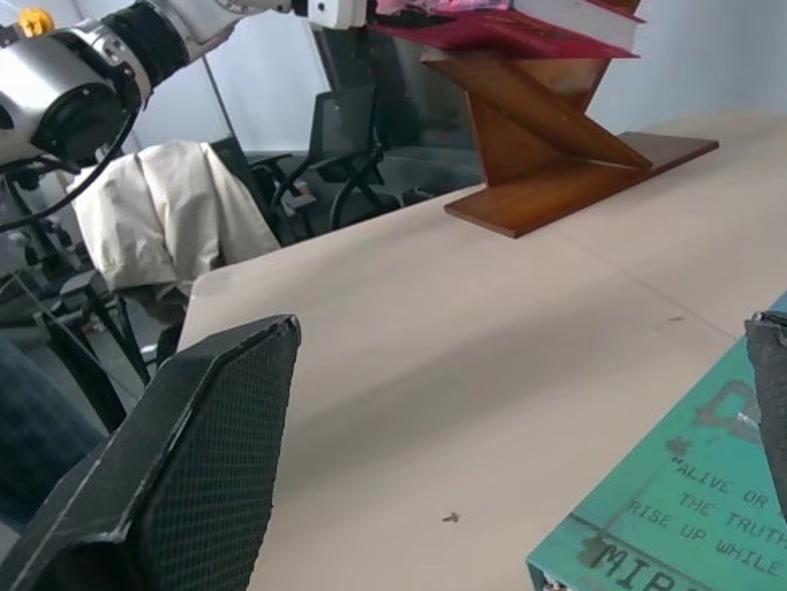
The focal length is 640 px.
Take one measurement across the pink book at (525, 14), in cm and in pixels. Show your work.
Real span ≈ 20.0 cm
Edge pixels: (408, 1), (637, 27)
Span in the image = √((637 − 408)² + (27 − 1)²) = 230 px
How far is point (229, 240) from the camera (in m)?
1.283
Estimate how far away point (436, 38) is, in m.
0.574
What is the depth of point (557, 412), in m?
0.367
